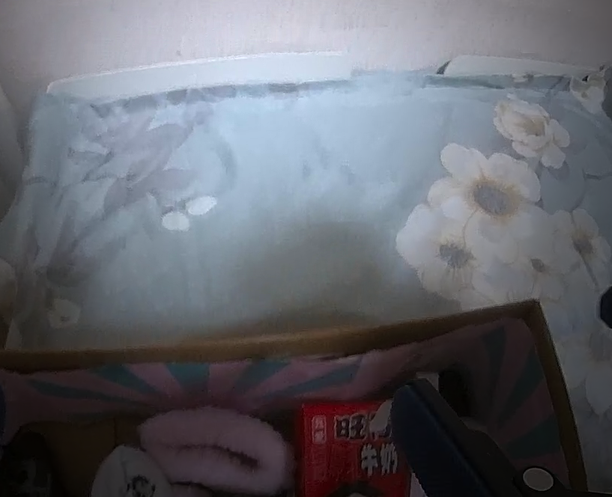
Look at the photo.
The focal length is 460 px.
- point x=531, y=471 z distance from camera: 7.8 cm.
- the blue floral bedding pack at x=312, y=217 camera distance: 35.5 cm.
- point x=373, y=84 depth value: 41.7 cm.
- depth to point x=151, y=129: 36.6 cm.
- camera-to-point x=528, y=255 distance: 36.5 cm.
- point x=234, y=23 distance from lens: 34.0 cm.
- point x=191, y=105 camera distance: 38.0 cm.
